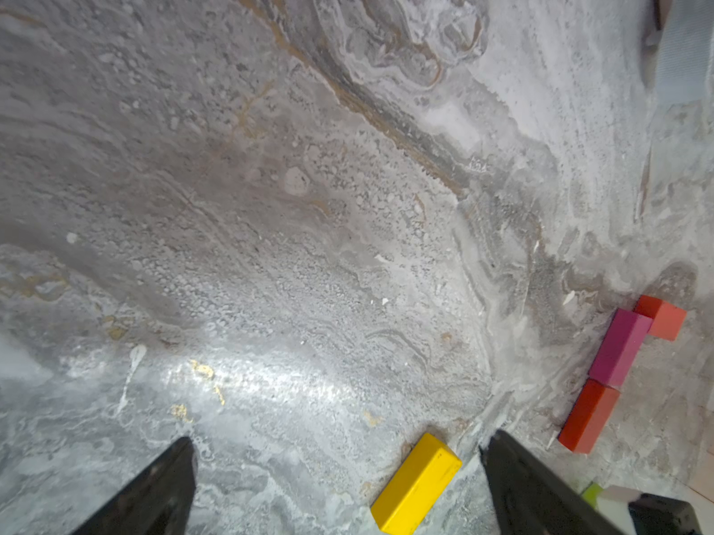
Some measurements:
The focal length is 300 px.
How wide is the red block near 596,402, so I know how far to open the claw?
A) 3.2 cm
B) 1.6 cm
A
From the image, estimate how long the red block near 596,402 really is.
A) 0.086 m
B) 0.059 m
B
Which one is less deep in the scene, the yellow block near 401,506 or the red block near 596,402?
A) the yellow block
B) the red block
A
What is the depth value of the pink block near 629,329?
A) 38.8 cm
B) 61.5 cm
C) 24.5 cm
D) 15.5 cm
C
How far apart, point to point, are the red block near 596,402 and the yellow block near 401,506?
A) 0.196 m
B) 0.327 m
A
